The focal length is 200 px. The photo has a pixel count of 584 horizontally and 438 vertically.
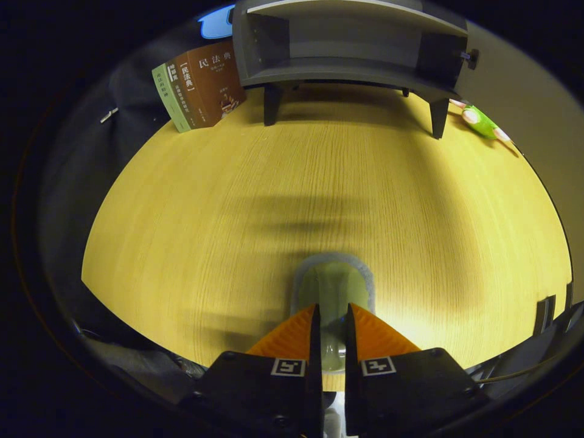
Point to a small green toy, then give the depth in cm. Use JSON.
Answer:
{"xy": [480, 122], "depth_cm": 22.2}

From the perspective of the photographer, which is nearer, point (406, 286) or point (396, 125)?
point (406, 286)

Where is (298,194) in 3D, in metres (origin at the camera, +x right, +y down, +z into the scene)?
(0.007, -0.031, 0.221)

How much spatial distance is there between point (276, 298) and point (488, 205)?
0.978 feet

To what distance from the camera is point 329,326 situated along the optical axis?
0.119 m

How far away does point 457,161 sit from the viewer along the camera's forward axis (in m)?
0.220

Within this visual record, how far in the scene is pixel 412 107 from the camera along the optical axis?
32.1cm

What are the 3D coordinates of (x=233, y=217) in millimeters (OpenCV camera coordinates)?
(-67, -2, 219)

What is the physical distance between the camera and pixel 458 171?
20.9cm

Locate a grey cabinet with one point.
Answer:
(347, 42)

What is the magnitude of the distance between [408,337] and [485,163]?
1.147 ft

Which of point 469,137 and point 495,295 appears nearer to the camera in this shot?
point 495,295

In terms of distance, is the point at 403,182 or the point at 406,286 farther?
the point at 403,182

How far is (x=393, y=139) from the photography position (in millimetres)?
258

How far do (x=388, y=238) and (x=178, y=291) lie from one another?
0.779 feet

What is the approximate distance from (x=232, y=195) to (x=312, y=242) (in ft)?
0.391

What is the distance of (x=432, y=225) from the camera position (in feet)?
0.571

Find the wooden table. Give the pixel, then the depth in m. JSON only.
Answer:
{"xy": [194, 243], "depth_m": 0.210}

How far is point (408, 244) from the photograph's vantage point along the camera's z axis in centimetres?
16.9

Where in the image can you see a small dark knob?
(472,58)

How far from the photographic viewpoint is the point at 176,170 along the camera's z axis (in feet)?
0.954
